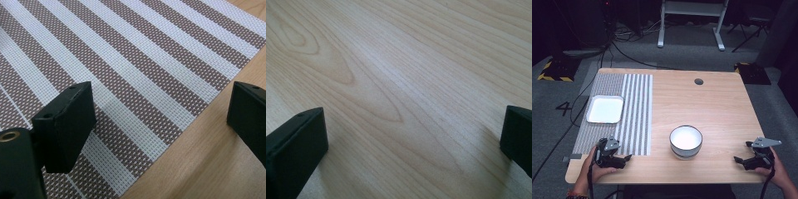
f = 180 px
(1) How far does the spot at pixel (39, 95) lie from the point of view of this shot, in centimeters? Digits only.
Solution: 11.6
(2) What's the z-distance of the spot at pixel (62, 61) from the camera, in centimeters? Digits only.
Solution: 12.6
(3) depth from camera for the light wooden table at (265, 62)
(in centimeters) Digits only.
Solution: 11.1
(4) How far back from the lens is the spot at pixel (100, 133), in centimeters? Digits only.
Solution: 10.2
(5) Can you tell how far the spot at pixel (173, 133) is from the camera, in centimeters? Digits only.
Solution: 9.7
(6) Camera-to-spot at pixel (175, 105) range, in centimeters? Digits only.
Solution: 10.4
